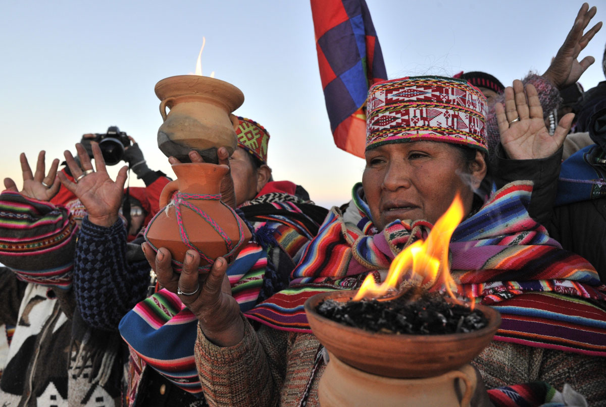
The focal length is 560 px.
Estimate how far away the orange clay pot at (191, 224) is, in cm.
83.3
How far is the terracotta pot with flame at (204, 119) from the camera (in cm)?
87.3
